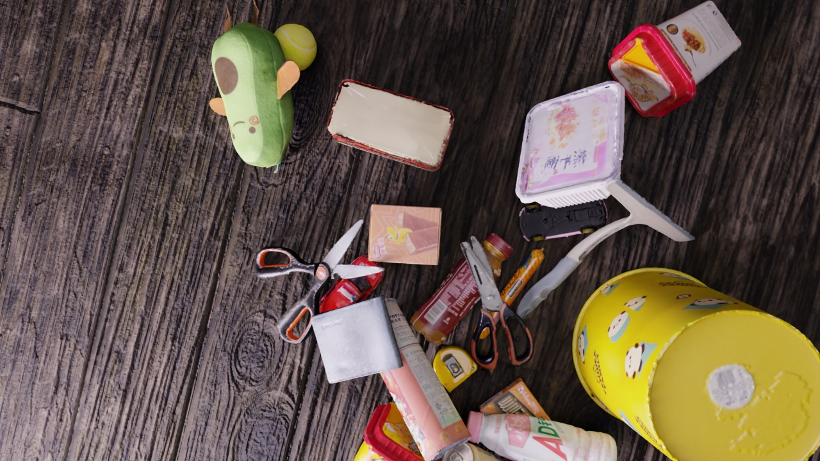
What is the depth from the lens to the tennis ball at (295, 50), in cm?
84.2
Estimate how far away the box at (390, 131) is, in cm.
82.7
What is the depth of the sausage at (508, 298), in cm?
84.6
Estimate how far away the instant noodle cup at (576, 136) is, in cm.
77.7
